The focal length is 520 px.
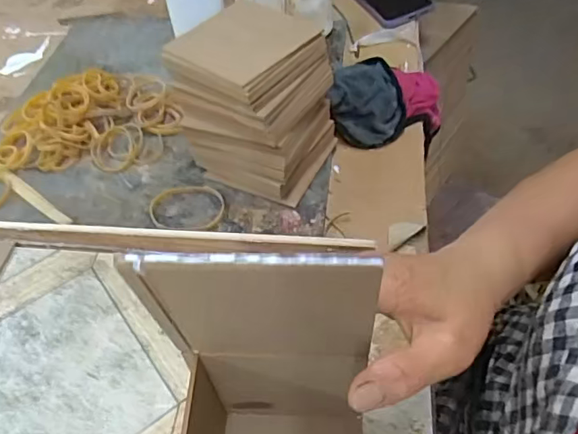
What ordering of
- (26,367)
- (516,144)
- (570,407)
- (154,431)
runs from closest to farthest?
(570,407) → (154,431) → (26,367) → (516,144)

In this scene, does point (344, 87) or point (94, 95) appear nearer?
point (344, 87)

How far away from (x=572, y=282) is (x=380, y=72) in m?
0.346

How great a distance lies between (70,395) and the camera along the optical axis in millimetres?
401

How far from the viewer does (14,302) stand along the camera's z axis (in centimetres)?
45.7

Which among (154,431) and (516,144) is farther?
(516,144)

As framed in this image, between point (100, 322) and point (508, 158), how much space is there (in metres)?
1.333

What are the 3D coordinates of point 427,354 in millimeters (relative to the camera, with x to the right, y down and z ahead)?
(65, 65, 246)

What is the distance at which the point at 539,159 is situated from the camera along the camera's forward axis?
1.521m

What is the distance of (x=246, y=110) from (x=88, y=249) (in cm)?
20.2

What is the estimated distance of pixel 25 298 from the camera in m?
0.458

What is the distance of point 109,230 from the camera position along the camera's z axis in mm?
475

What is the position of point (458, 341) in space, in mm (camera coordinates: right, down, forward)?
(81, 60, 251)

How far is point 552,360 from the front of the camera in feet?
0.858

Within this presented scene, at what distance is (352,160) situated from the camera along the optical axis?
0.549 meters

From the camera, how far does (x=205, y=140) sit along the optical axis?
491 mm

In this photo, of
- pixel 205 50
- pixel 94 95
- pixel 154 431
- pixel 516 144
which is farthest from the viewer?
pixel 516 144

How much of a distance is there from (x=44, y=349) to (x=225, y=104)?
254 millimetres

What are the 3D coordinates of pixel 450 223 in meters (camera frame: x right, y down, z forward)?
(0.285, 0.012, 0.916)

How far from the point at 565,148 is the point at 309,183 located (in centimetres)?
131.0

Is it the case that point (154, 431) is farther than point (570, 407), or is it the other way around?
point (154, 431)

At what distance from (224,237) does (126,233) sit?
94 millimetres

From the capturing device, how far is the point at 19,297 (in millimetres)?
460
